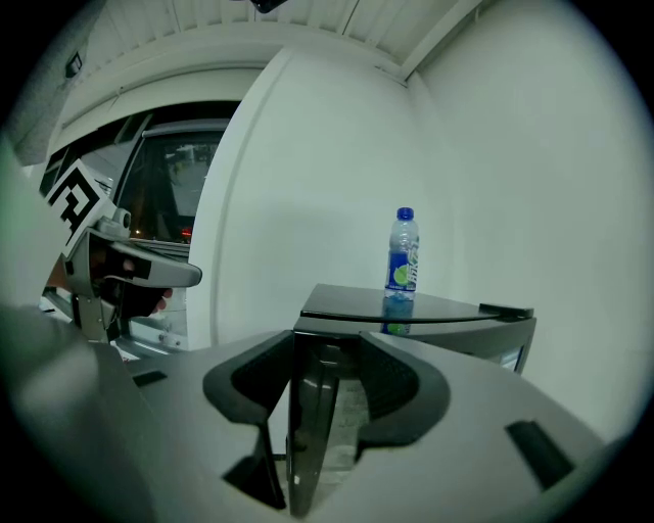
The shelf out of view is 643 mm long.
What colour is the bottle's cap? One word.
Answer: Blue
Find the depth of point <324, 353>. No need to be exact.
Answer: It's 0.11 m away.
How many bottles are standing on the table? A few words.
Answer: Just one bottle
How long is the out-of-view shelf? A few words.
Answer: 643 mm
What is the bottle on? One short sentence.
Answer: The bottle is on a dark, shiny surface.
From where this photo was taken, how far away is the bottle located at <401, 252>? No need to be exact.
Answer: Depth: 0.31 m.
